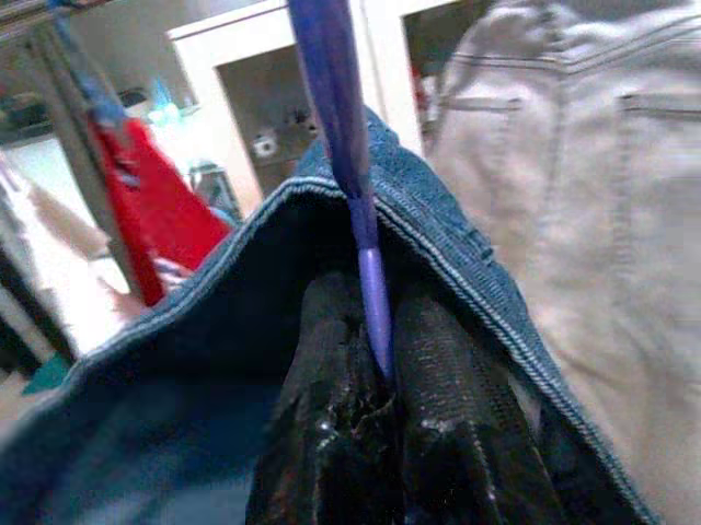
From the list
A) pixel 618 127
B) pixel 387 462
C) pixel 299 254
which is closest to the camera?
pixel 387 462

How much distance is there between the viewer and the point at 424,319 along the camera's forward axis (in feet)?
0.232

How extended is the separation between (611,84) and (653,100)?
27 mm

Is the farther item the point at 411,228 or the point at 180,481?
the point at 180,481

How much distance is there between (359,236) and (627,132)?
0.255 metres

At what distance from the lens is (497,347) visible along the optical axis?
0.247 feet

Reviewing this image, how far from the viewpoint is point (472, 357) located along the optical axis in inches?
2.54

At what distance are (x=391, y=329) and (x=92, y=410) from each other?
3.36 inches

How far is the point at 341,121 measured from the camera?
0.065m

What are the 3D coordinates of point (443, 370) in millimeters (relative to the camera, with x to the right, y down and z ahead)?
(13, 16, 62)

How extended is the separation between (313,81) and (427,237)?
3.2 centimetres

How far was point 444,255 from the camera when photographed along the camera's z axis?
0.257 feet

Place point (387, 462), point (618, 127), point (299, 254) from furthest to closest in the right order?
point (618, 127) > point (299, 254) > point (387, 462)

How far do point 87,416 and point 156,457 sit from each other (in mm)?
22

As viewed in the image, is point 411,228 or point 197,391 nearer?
point 411,228

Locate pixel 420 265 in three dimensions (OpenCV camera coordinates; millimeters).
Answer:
(12, 2, 80)

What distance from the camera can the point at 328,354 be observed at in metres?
0.065

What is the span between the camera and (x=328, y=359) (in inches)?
2.53

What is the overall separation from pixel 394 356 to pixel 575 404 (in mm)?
34

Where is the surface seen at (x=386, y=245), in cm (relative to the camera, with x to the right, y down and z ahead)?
(0.6, -0.2, 8.1)

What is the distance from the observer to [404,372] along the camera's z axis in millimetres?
64

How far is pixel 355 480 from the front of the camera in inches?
2.22
